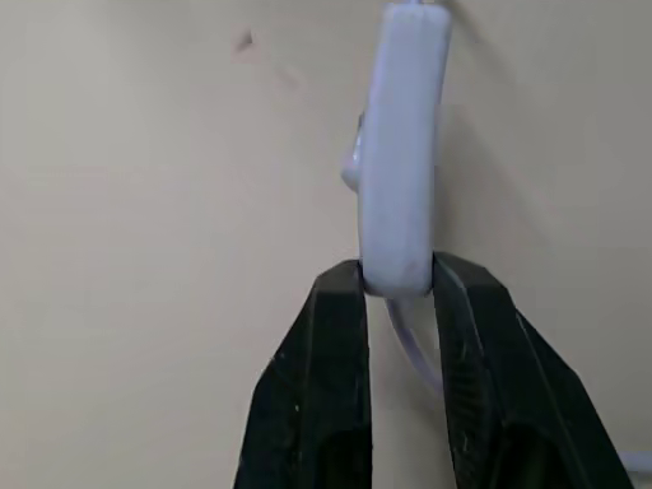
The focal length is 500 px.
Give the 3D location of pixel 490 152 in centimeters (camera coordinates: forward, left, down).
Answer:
(14.6, -4.9, -2.7)

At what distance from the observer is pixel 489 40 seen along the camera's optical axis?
161mm

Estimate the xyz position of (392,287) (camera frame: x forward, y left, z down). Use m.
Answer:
(0.091, -0.012, 0.008)

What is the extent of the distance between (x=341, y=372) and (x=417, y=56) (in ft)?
0.196

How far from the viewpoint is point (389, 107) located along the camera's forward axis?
0.093 metres

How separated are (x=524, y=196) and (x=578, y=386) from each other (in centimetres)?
8.4

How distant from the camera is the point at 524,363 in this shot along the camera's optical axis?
6.6 cm

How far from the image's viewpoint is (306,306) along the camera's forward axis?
0.262ft

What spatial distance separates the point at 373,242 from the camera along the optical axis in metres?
0.092

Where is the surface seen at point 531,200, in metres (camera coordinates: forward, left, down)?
(0.139, -0.058, -0.012)

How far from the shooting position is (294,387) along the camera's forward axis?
0.223 feet

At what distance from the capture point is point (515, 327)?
7.1 cm

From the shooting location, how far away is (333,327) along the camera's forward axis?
74 millimetres

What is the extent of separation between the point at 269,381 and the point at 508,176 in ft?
0.335

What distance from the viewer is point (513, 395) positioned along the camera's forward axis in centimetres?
6.3
